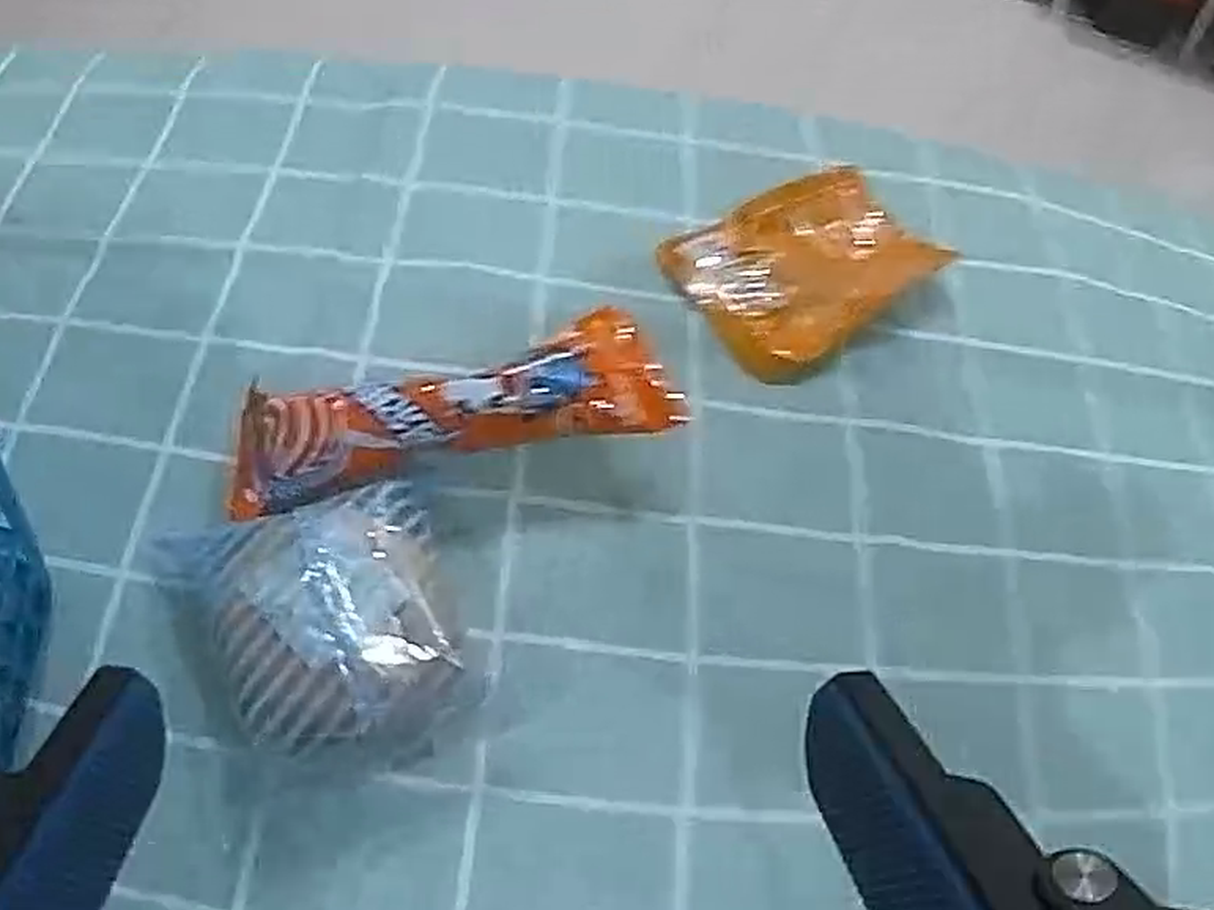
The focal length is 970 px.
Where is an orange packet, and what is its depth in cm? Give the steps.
Position in the image: (599, 377)
Edge pixels: (237, 454), (659, 364)
Size in pixels = sqrt((659 - 237)**2 + (454 - 364)**2) = 431 px
Physical size ~ 10.4 cm
Distance = focal length * physical size / size in pixels = 970 * 10.4 / 431 = 23.4 cm
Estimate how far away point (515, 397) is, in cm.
22.2
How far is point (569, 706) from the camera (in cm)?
20.7
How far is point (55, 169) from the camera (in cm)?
30.3
